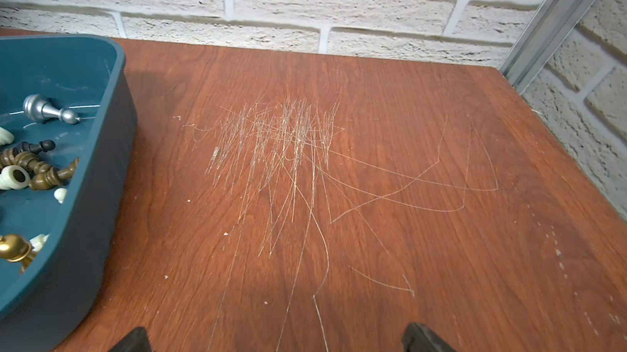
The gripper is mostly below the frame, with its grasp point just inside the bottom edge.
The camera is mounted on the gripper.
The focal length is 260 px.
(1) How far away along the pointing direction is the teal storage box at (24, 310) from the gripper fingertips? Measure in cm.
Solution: 1.4cm
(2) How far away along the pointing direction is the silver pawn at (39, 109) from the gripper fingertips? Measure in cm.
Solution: 18.3cm
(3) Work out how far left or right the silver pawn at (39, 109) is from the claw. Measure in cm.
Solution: 22.7cm left
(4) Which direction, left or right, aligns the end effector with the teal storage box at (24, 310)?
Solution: Left
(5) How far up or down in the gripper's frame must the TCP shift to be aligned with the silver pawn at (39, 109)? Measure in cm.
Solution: 4.7cm up
